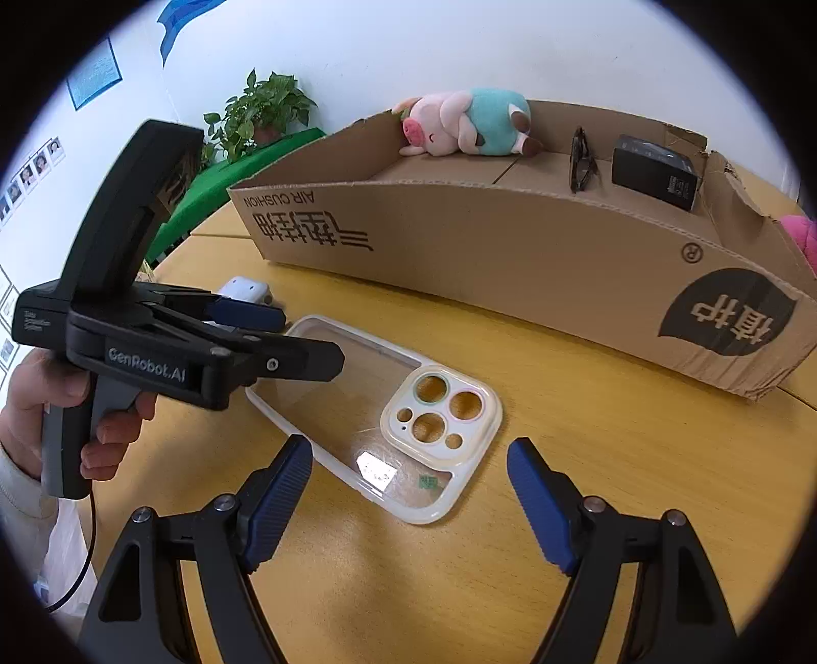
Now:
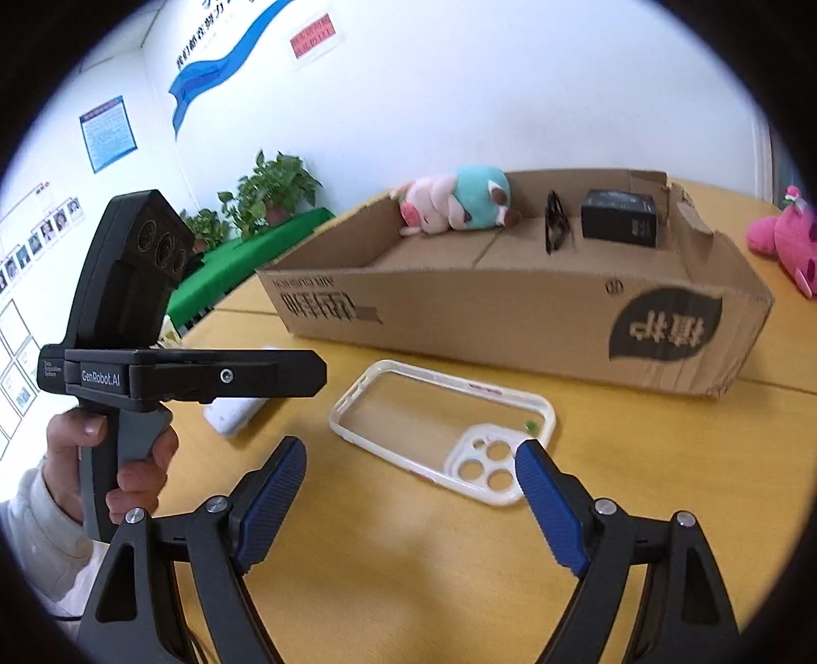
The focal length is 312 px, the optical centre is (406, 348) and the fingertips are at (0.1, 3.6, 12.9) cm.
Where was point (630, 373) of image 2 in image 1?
[675, 356]
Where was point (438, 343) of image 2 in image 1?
[439, 280]
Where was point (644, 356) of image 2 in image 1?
[697, 342]
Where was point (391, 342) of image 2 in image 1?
[380, 274]
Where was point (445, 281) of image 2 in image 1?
[460, 200]
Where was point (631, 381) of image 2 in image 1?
[672, 365]
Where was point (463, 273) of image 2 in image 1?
[485, 191]
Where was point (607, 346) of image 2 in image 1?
[660, 320]
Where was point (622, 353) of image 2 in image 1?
[674, 333]
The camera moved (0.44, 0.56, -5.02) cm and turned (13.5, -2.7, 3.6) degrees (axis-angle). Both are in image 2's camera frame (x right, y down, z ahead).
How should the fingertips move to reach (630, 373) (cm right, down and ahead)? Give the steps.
Same point in image 1: (675, 356)
Lens distortion: too large to triangulate
Depth by eye ≈ 15.2 cm
Right of the camera ≈ 13.6 cm
Down from the camera ≈ 1.5 cm
Offset = (right, down, depth) - fingertips = (13.6, 1.5, 15.2) - (0.1, 3.6, 12.9) = (13.5, -2.1, 2.3) cm
Is that point where the fingertips would close? no
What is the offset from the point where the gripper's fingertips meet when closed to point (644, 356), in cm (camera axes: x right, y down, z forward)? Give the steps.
Same point in image 1: (697, 342)
Lens distortion: too large to triangulate
Depth by eye ≈ 13.7 cm
Right of the camera ≈ 13.3 cm
Down from the camera ≈ 0.5 cm
Offset = (right, down, depth) - fingertips = (13.3, 0.5, 13.7) - (0.1, 3.6, 12.9) = (13.2, -3.1, 0.8) cm
Is that point where the fingertips would close? no
